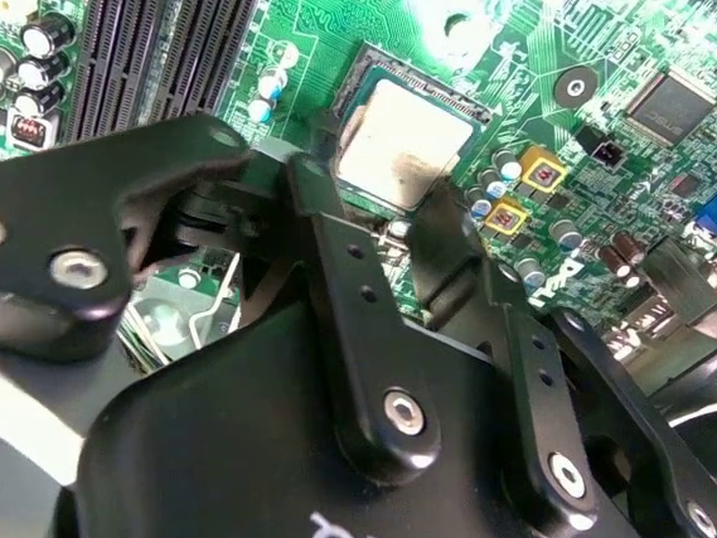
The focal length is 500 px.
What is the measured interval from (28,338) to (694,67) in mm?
167

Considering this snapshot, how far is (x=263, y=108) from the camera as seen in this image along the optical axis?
0.440 feet

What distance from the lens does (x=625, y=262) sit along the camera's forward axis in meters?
0.169

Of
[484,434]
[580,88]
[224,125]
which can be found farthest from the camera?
[580,88]

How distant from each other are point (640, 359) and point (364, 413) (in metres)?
0.179

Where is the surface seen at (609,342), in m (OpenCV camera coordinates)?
(0.101, 0.029, 0.204)

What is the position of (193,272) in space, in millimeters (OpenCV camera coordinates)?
(-60, 1, 179)

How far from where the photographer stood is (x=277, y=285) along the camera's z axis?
101 millimetres

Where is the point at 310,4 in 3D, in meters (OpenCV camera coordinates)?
(-0.012, -0.067, 0.124)

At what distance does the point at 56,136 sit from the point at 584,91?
15.3cm

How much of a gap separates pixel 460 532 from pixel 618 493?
0.054m

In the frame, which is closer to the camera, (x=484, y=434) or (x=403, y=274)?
(x=484, y=434)

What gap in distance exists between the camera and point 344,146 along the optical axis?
0.146 metres

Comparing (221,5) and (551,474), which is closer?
(551,474)

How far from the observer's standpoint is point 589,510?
72 mm

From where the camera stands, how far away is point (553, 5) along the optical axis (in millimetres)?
126

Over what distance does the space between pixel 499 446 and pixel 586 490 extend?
14 mm

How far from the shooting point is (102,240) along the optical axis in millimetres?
71

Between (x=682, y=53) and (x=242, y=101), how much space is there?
122 millimetres

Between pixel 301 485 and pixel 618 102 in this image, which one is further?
pixel 618 102

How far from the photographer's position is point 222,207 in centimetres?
10.6

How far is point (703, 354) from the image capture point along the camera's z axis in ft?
0.569

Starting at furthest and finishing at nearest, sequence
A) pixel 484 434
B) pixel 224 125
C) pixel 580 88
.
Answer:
1. pixel 580 88
2. pixel 224 125
3. pixel 484 434
